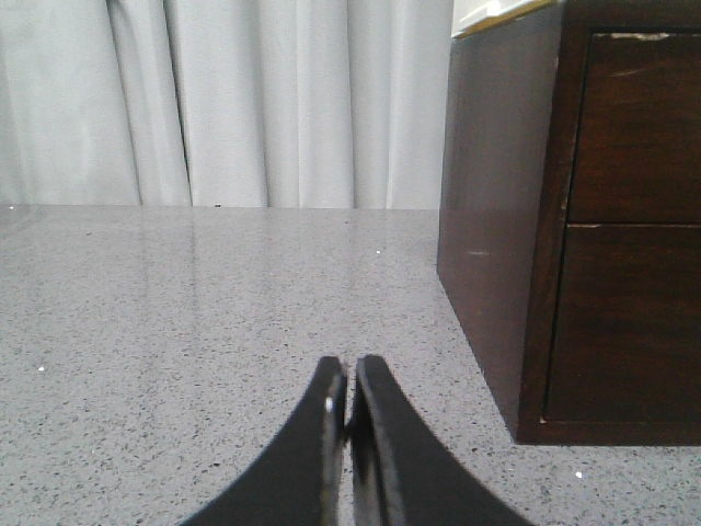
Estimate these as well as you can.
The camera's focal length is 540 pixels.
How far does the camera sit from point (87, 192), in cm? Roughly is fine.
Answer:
Around 76 cm.
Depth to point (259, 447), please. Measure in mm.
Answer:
About 272 mm from the camera.
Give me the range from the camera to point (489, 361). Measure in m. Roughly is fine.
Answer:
Close to 0.32 m.
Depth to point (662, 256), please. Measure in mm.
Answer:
244 mm.
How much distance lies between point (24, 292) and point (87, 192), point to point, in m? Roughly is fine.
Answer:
Estimated: 0.32 m.
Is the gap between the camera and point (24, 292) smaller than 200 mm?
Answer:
No.
